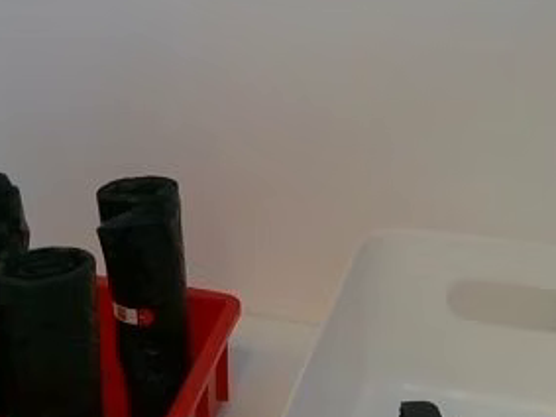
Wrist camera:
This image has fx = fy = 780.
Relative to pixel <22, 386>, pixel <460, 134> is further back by 7.1in.
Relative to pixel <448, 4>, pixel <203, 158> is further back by 3.1in.
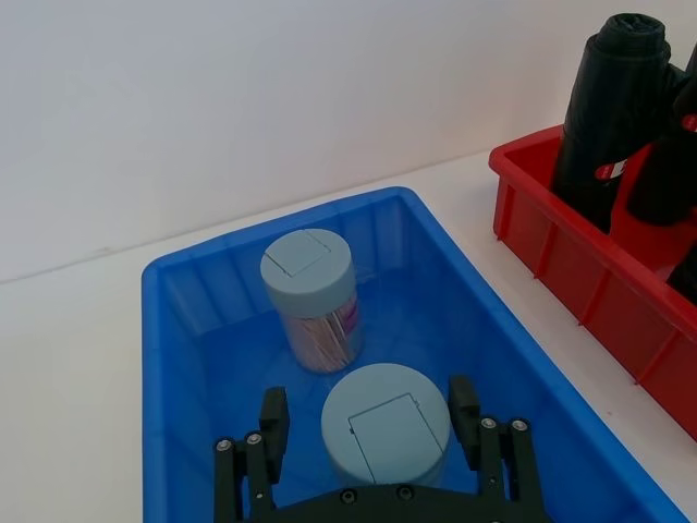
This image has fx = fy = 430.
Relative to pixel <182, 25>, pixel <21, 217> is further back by 1.6in.
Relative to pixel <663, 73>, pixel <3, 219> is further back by 4.2in.
